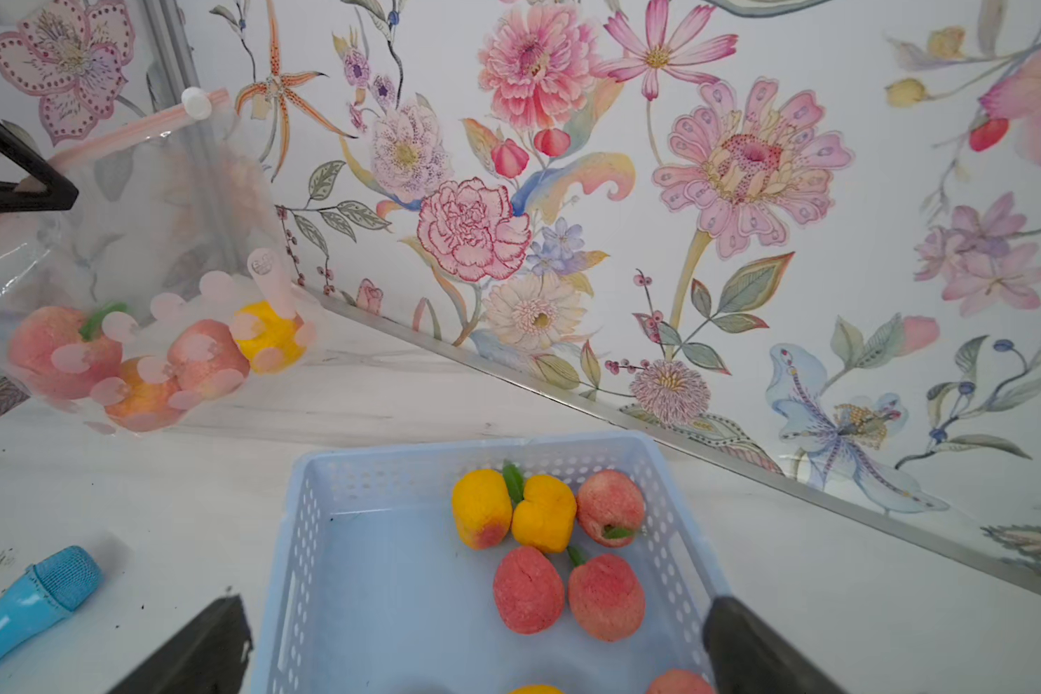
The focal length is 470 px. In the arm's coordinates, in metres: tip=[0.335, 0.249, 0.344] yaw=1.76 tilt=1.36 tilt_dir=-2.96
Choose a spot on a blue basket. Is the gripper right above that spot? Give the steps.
Blue basket: at (470, 448)
Where the gripper would land: below the picture
Gap right in the picture: about 0.006 m
Gap up in the picture: about 0.253 m
Picture right, in the arm's axes = (cos(yaw), sin(yaw)) = (cos(1.76), sin(1.76)) = (-0.188, 0.982)
Picture up, in the arm's axes = (-sin(yaw), cos(yaw)) = (-0.982, -0.188)
Move = gap right * picture right + gap up * picture up = 0.006 * (-0.188, 0.982) + 0.253 * (-0.982, -0.188) = (-0.250, -0.042) m
Goal = tip + move = (0.335, 0.249) + (-0.250, -0.042) = (0.085, 0.207) m
Distance to move = sqrt((-0.250)^2 + (-0.042)^2) = 0.254 m
Lined up (within 0.02 m)? 0.254 >= 0.02, so no
